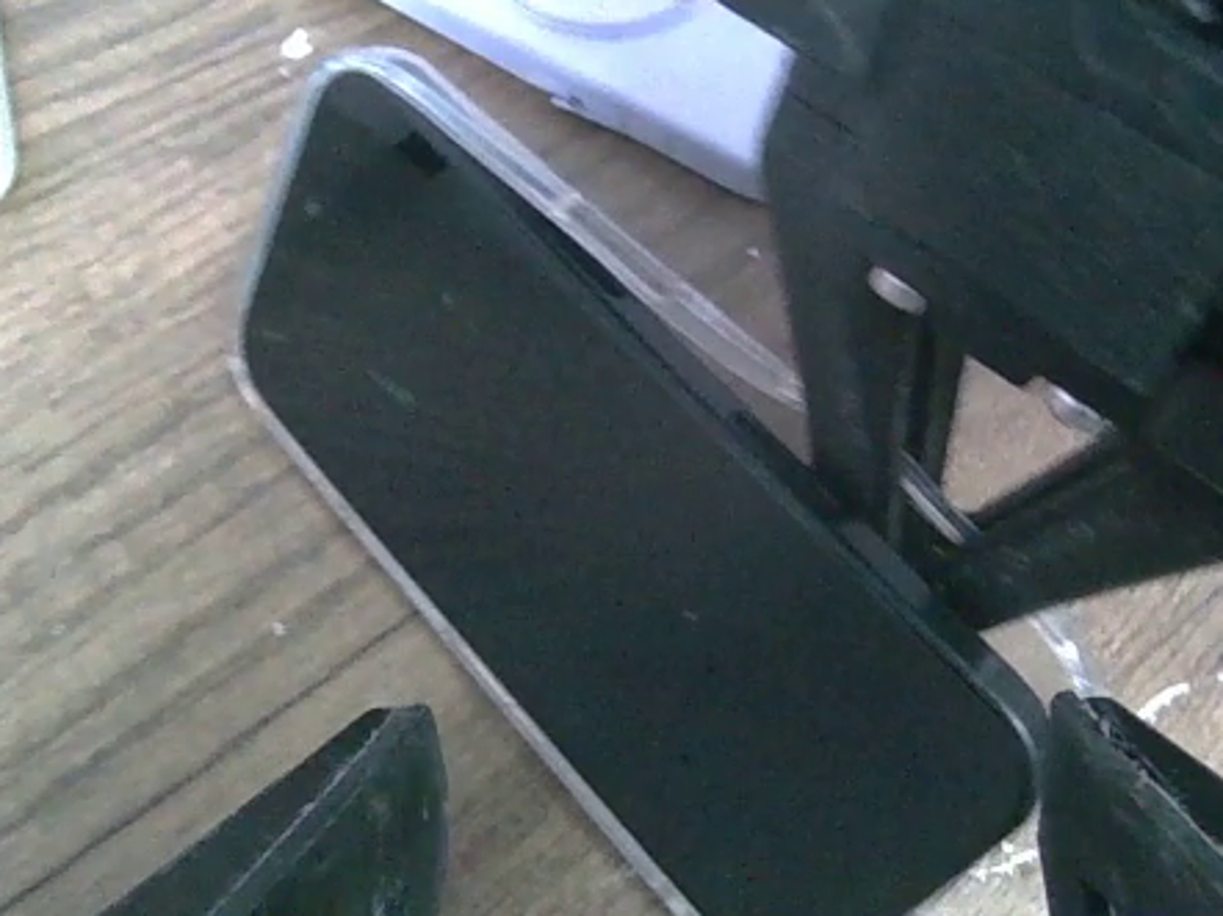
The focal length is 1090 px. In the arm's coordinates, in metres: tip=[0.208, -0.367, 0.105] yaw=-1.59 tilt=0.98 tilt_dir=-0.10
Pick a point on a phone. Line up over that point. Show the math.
Phone: at (801, 751)
Where the gripper would land: (688, 872)
Error right in the image: about 0.014 m
Error up in the image: about 0.012 m
Image right, in the arm's axes = (cos(yaw), sin(yaw)) = (cos(-1.59), sin(-1.59)) = (-0.019, -1.000)
Image up, in the arm's axes = (-sin(yaw), cos(yaw)) = (1.000, -0.019)
Move = error right * image right + error up * image up = 0.014 * (-0.019, -1.000) + 0.012 * (1.000, -0.019) = (0.012, -0.014) m
New position = tip + move = (0.208, -0.367) + (0.012, -0.014) = (0.220, -0.381) m
Length of the move = sqrt(0.012^2 + (-0.014)^2) = 0.018 m
Lined up before moving (within 0.02 m)? 0.018 < 0.02, so yes
